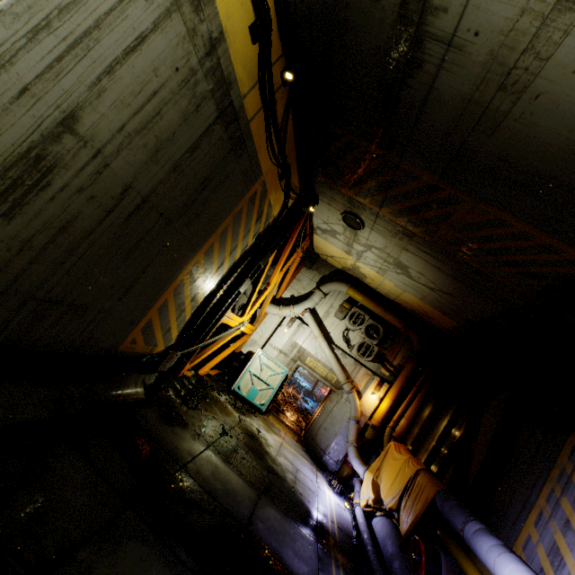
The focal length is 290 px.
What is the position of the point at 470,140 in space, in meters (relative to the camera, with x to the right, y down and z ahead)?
(2.89, -2.32, 4.55)

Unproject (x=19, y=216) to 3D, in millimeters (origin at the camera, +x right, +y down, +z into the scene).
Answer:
(-2567, -684, 2752)

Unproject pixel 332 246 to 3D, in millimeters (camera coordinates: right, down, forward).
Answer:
(1862, -1677, 11797)

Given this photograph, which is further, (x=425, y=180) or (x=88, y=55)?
(x=425, y=180)

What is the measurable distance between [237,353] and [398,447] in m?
7.19

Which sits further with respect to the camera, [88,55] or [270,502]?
[270,502]

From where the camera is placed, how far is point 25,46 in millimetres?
2150

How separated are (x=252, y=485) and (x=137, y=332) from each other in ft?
13.5

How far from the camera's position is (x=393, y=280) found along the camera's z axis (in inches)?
426

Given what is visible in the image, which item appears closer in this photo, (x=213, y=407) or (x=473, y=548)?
(x=473, y=548)

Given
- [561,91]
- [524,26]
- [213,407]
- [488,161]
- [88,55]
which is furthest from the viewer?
[213,407]

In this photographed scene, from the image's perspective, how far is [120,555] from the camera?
313 cm

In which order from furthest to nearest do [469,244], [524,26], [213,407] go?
[213,407], [469,244], [524,26]

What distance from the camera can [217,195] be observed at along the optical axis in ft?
16.8

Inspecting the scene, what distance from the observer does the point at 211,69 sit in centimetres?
356

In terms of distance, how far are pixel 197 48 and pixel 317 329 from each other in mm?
10505

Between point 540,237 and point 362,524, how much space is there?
815 centimetres

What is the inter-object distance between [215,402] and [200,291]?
4540 mm

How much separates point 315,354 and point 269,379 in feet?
7.41

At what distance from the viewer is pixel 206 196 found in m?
4.86

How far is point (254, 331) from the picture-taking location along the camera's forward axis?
1318cm

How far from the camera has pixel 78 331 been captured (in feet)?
13.9

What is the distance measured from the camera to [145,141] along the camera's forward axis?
3387 millimetres
